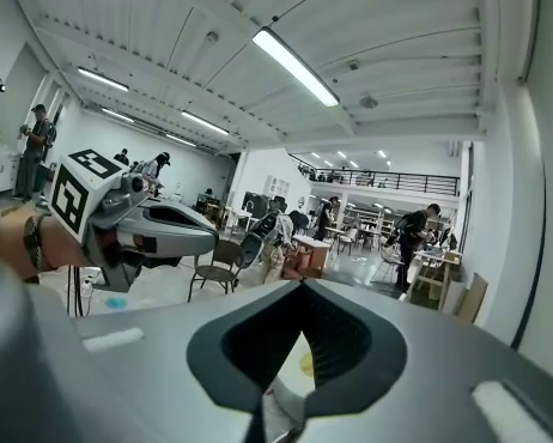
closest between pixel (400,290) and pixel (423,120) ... pixel (423,120)
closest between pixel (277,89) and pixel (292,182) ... pixel (277,89)
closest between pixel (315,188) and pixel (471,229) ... pixel (471,229)
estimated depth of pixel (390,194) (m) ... 5.13
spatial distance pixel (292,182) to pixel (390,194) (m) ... 3.25
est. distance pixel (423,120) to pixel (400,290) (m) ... 2.72
